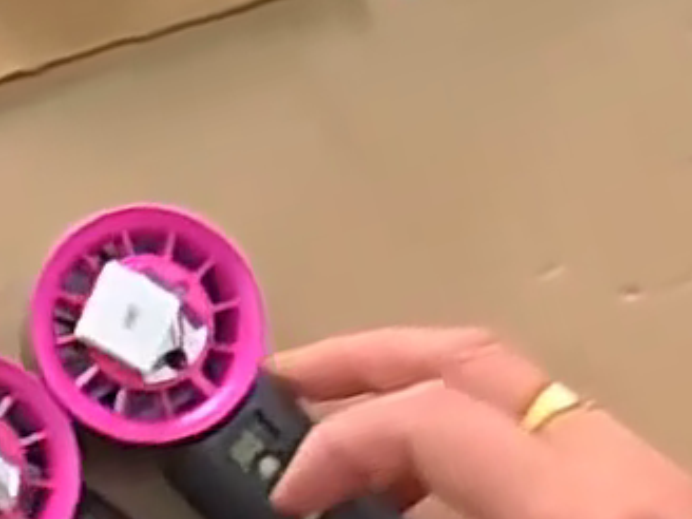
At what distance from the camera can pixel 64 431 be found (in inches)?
13.91

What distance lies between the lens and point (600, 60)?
46.7 centimetres

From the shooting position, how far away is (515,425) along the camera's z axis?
33.9cm

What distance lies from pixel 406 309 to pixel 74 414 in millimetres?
116

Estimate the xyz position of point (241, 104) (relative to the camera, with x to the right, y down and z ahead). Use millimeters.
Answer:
(-30, -45, 434)

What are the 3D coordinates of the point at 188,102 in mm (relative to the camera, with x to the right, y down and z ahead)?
(-46, -46, 430)

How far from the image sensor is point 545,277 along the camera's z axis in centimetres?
44.4

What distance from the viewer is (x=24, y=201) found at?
415 millimetres

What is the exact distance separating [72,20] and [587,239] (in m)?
0.163

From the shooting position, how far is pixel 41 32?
0.425m

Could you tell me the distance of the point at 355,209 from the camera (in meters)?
0.438

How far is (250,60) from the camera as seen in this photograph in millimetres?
436

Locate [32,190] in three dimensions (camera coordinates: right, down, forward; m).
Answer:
(-0.089, -0.019, 0.416)

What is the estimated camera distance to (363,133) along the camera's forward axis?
443mm
